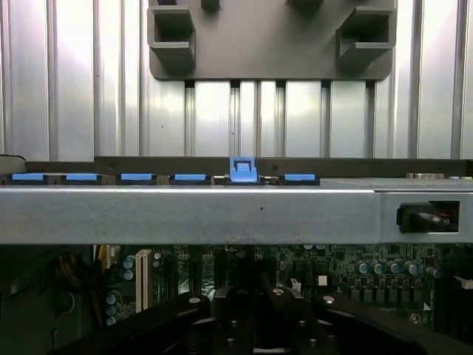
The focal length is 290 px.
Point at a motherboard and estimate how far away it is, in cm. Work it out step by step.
Position in the image: (388, 276)
Endpoints: (107, 282), (433, 286)
Size in the image = √((433 − 107)² + (286 − 282)²) = 326 px
Real size ≈ 27.1 cm
Distance from the camera = focal length × real size / size in the image = 290 × 27.1 / 326 = 24.1 cm
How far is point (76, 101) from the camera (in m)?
0.250
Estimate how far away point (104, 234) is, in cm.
8.7
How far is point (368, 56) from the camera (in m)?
0.228
